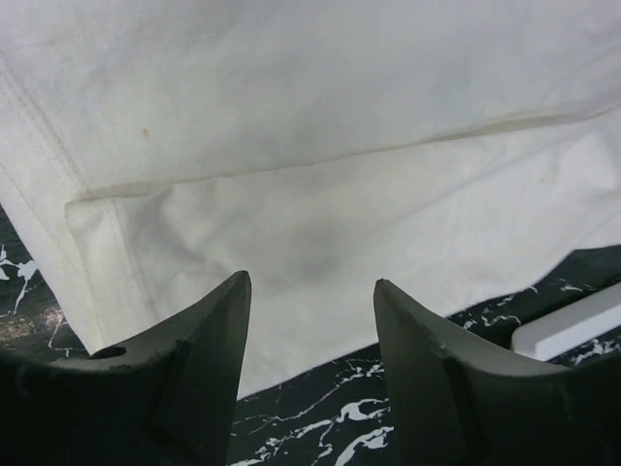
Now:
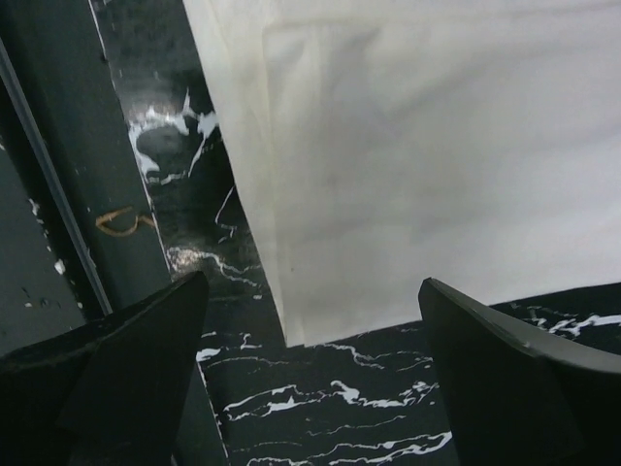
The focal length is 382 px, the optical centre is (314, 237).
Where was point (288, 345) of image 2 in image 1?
hidden
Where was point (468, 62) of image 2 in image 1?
[246, 206]
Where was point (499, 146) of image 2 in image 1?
[284, 258]
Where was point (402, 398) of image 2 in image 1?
[254, 455]
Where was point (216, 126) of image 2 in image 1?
[37, 270]
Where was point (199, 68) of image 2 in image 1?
[11, 229]
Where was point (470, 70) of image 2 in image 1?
[249, 211]
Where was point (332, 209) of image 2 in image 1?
[155, 322]
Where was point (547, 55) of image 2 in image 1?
[306, 196]
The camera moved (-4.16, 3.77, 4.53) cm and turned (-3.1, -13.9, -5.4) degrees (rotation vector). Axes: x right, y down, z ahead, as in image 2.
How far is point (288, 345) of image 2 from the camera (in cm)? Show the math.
In image 1: hidden, so can't triangulate
Estimated depth ≈ 18.0 cm
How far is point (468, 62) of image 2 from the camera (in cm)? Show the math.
In image 1: (246, 206)
Lens distortion: small
Corrected for the turn = (246, 206) rotated by (3.1, 13.9, 5.4) degrees = (343, 184)
Shift in x = 343 − 468 = -125 px
Pixels from centre = 343 − 314 = 29 px
Depth = (focal length × move right − pixels from centre × move ahead) ÷ shift = (382 × (-4.16) − 29 × 4.53) ÷ (-125) = (-1589.12 − 131.37) ÷ (-125) = -1720.49 ÷ (-125) = 13.8 cm
